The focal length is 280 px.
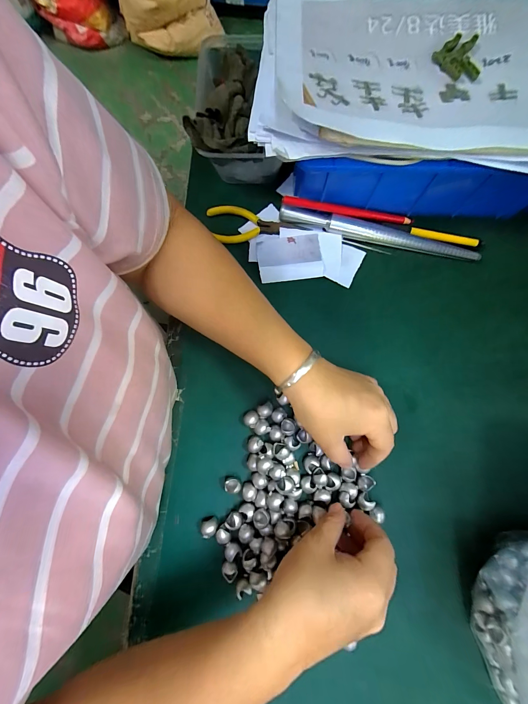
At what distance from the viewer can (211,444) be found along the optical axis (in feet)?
1.00

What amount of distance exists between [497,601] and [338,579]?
0.17 meters

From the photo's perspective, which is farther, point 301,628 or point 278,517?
point 278,517

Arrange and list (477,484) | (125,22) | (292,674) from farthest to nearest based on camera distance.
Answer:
1. (125,22)
2. (477,484)
3. (292,674)

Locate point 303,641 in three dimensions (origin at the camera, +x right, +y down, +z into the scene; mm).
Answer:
(26, 191, 187)

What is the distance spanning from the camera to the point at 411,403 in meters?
0.31

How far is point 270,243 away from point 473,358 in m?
0.28

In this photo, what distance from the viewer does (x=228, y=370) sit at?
323mm

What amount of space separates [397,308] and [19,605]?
0.39 m

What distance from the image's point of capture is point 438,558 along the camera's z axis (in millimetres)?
290

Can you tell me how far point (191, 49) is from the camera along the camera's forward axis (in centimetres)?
146.2

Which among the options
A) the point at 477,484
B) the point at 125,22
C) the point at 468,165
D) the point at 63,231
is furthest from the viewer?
the point at 125,22

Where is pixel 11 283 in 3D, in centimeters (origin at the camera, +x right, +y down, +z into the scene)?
(-11.4, -3.1, 12.8)

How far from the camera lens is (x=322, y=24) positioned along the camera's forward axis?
27.4cm

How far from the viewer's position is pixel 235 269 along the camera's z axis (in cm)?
25.7

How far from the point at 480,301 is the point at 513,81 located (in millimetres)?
211

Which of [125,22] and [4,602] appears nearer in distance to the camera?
[4,602]

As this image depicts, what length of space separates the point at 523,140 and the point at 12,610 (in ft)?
1.60

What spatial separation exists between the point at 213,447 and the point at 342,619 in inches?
6.91

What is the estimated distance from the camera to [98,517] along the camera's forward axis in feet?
0.61

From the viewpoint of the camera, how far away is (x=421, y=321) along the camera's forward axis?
341 mm

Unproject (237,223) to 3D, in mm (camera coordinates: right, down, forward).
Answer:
(-34, -161, 354)

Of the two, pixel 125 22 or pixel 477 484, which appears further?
pixel 125 22
